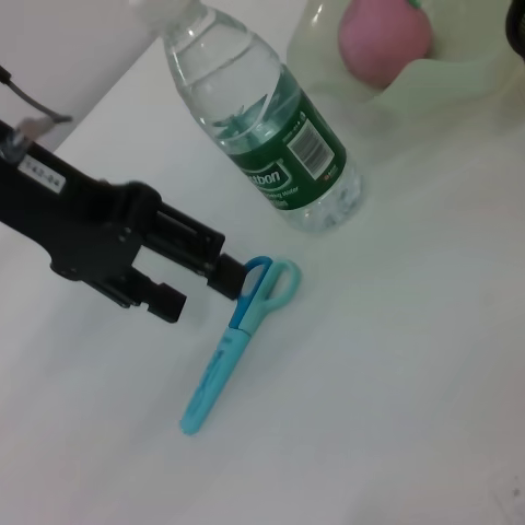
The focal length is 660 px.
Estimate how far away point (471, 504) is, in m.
0.272
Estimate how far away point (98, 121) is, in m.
0.785
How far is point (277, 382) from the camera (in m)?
0.374
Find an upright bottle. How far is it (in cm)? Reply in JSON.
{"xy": [267, 128], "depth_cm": 36.6}
